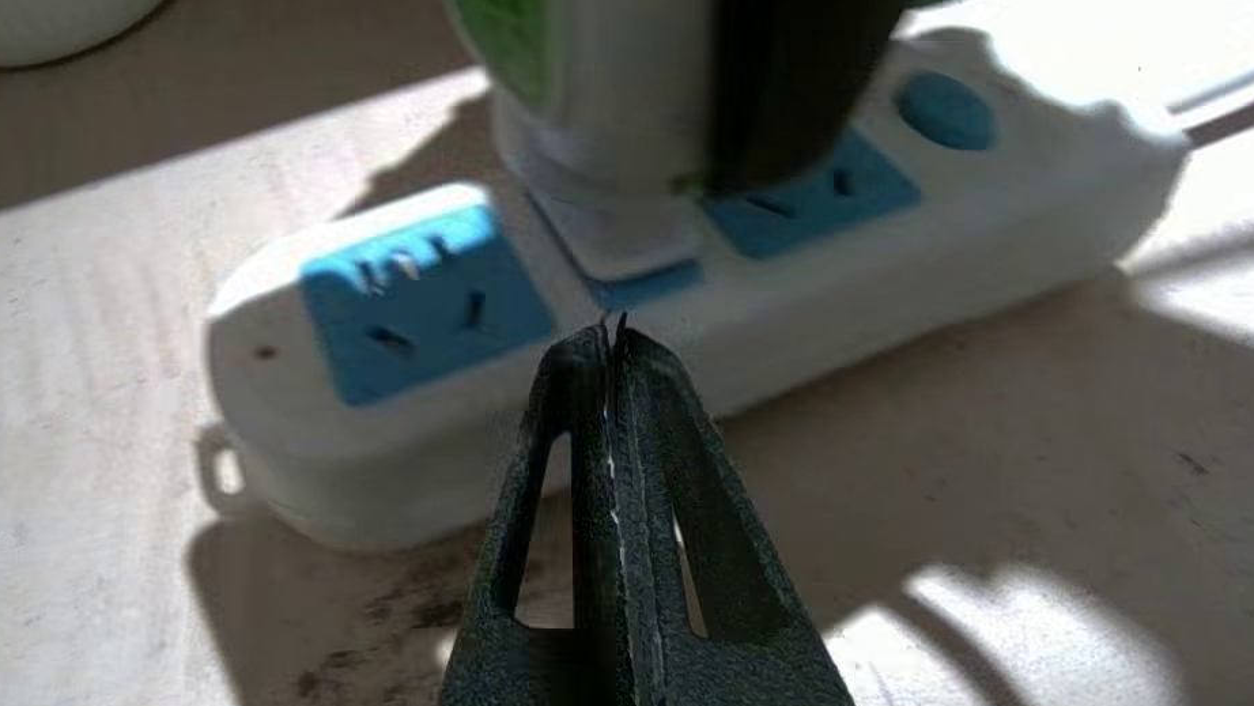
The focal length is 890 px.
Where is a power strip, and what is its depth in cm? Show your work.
Location: (422, 336)
Opposite edges: (226, 429), (1178, 130)
Size in the image = √((1178 - 226)² + (429 - 130)²) = 998 px
Physical size ≈ 16.9 cm
Distance from the camera = focal length · physical size / size in the image = 890 · 16.9 / 998 = 15.1 cm
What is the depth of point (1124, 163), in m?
0.149
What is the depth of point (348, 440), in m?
0.137
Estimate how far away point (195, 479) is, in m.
0.186
